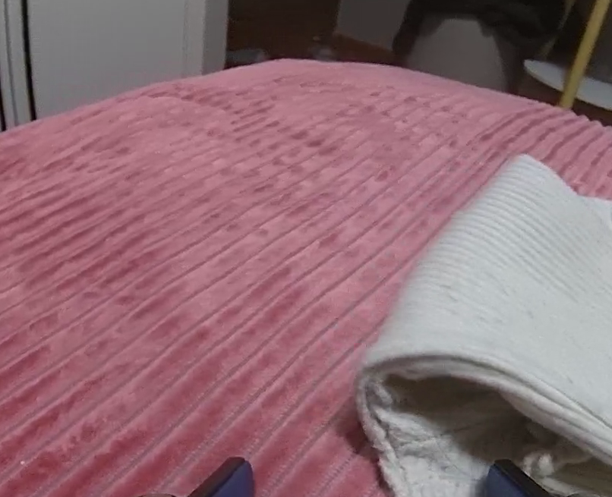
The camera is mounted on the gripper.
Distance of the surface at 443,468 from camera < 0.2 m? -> yes
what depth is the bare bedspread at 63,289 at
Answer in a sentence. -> It's roughly 0.216 m from the lens.
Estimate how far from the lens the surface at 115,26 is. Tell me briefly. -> Looks like 1.077 m.
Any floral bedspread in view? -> no
